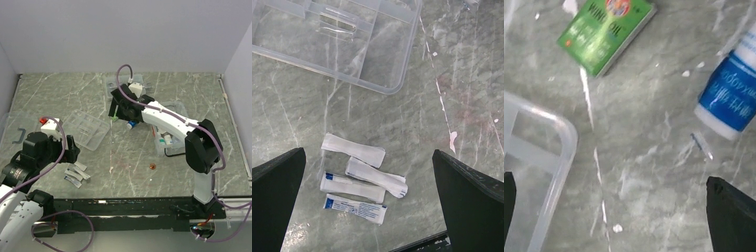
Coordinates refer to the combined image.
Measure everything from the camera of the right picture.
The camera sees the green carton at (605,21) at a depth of 9 inches.
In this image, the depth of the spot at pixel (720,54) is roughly 9 inches.
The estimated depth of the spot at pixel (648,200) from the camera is 11 inches.
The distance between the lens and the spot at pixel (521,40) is 11 inches.
